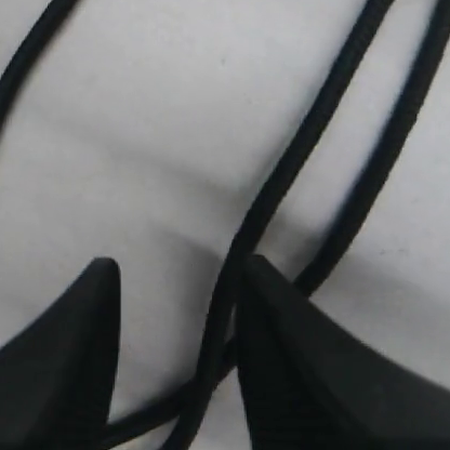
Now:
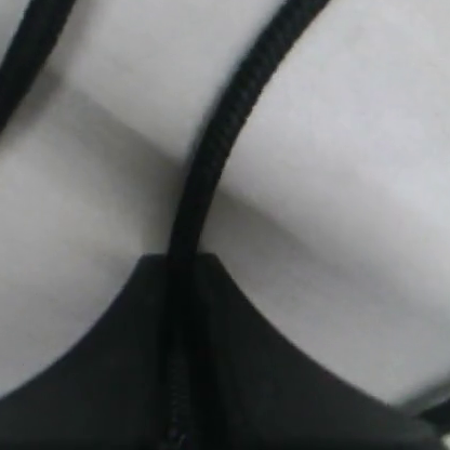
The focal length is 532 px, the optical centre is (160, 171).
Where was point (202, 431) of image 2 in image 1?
on the gripper
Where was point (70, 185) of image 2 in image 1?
out of view
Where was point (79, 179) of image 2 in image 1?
out of view
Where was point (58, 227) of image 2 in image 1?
out of view
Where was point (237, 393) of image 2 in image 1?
on the gripper
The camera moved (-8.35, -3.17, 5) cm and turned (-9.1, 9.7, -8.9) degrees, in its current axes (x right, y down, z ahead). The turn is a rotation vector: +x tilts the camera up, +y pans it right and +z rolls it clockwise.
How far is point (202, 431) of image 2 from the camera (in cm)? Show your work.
In image 1: it moves with the camera, so can't triangulate
Depth by eye ~ 9.5 cm
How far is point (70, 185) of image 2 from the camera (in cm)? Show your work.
In image 1: out of view, so can't triangulate
Depth by eye ~ 12.0 cm
